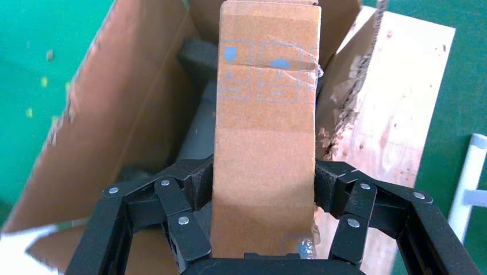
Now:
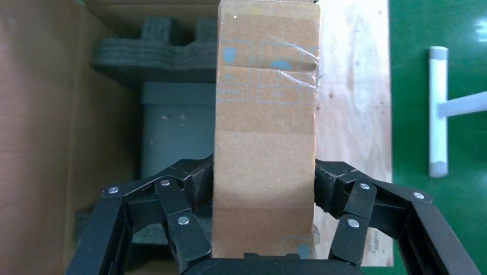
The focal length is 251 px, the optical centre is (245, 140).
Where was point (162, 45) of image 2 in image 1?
hidden
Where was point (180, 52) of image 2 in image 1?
hidden
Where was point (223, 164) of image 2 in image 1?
moved
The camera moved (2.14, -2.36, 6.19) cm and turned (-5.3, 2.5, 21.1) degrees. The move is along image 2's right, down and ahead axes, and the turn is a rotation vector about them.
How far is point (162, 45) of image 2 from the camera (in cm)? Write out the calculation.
Same point in image 1: hidden, so can't triangulate
Depth by eye ≈ 30.3 cm
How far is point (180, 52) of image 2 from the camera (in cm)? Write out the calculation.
Same point in image 1: hidden, so can't triangulate
Depth by eye ≈ 30.4 cm
